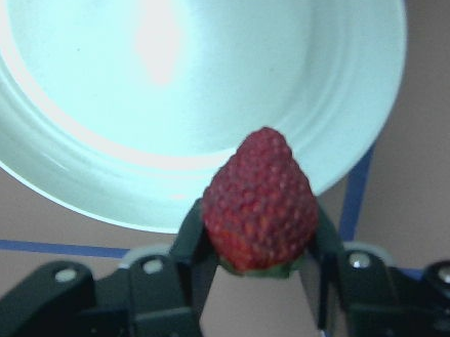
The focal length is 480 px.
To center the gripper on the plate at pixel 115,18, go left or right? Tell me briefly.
From the hand's current position, the plate at pixel 115,18 is to the left.
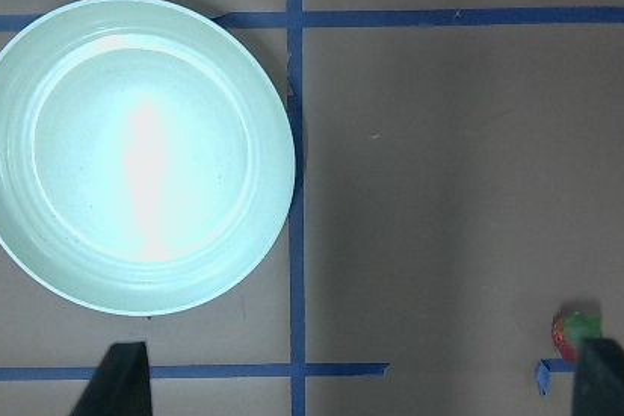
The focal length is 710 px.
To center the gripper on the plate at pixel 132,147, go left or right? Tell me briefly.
From the hand's current position, the plate at pixel 132,147 is to the left.
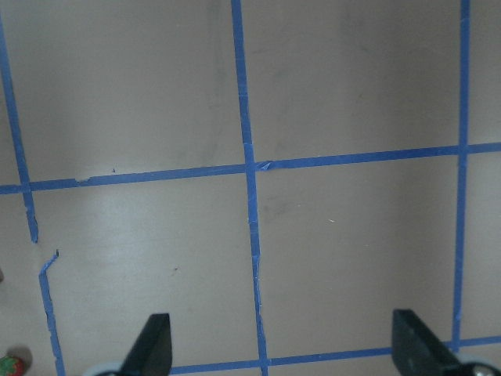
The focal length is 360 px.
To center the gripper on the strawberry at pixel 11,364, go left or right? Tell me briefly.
From the hand's current position, the strawberry at pixel 11,364 is to the left.
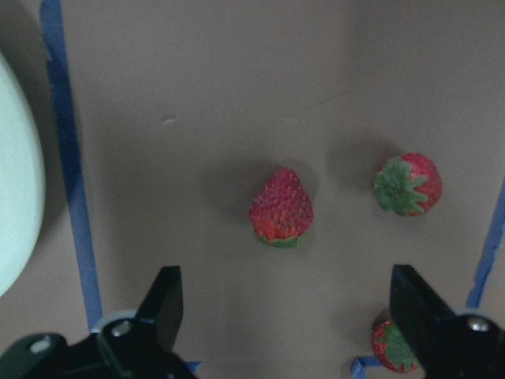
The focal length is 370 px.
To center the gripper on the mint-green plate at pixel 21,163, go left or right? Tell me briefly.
From the hand's current position, the mint-green plate at pixel 21,163 is to the left.
